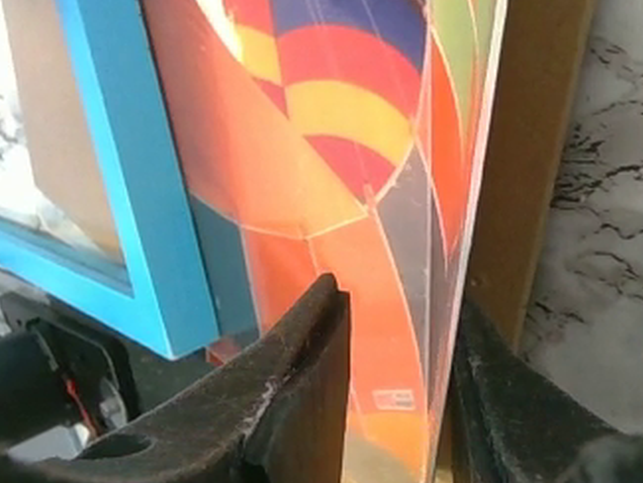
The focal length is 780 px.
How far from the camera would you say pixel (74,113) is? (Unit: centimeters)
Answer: 35.2 cm
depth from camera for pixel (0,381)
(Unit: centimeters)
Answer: 45.8 cm
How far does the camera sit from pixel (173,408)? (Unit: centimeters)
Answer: 9.3 cm
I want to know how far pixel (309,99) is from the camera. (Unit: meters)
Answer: 0.207 m
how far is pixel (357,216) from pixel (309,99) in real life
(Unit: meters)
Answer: 0.034 m
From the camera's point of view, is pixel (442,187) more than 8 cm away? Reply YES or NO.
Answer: YES
